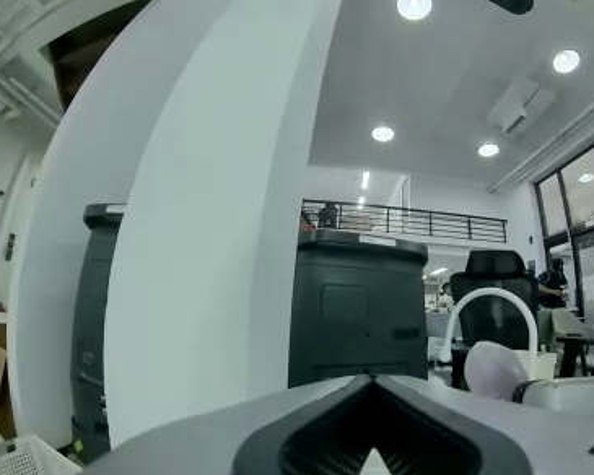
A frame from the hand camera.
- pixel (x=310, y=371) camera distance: 0.7 m.
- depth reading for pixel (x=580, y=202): 3.1 m.
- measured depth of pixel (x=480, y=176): 5.7 m.
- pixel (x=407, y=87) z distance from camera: 4.3 m.
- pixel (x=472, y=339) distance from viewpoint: 0.9 m.
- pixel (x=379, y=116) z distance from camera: 5.2 m.
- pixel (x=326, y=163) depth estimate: 7.1 m.
